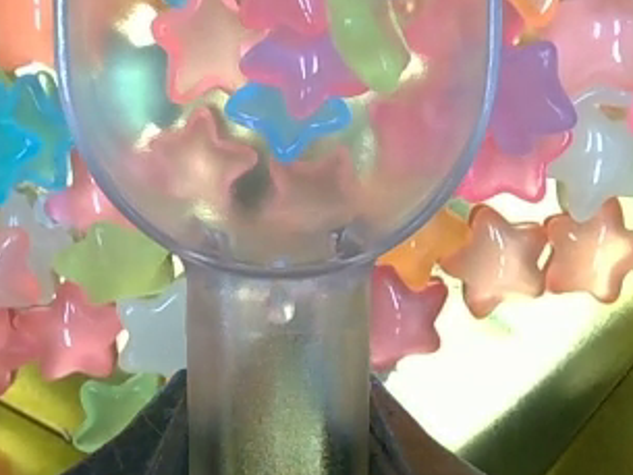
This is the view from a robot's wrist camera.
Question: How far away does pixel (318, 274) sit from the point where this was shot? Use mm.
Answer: 104mm

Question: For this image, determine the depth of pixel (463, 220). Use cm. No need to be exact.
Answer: 16cm

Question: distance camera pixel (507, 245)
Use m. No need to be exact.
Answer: 0.16m

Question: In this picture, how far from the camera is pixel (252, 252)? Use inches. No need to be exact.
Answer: 4in

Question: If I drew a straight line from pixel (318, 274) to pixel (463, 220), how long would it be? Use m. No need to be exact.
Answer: 0.06m

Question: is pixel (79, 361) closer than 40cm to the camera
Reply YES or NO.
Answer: YES

